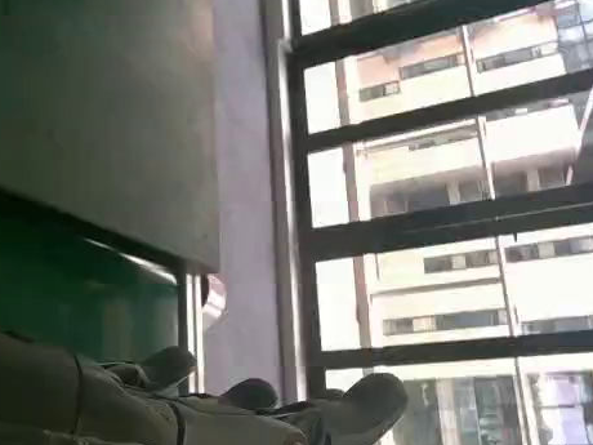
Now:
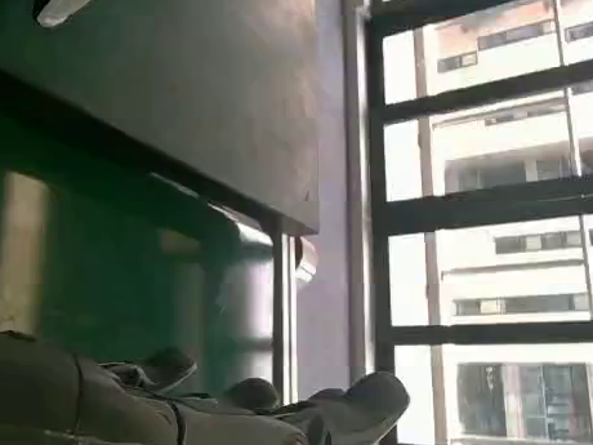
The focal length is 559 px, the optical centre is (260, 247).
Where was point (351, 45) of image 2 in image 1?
[273, 76]
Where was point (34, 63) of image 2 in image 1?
out of view
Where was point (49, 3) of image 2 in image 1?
out of view
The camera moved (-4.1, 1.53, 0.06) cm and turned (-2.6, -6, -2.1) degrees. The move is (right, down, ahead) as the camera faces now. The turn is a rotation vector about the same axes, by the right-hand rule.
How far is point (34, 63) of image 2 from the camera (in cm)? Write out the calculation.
Same point in image 1: out of view, so can't triangulate
Depth by eye ≈ 32.4 cm
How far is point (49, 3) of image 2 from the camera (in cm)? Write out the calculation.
Same point in image 1: out of view, so can't triangulate
Depth by eye ≈ 28.2 cm
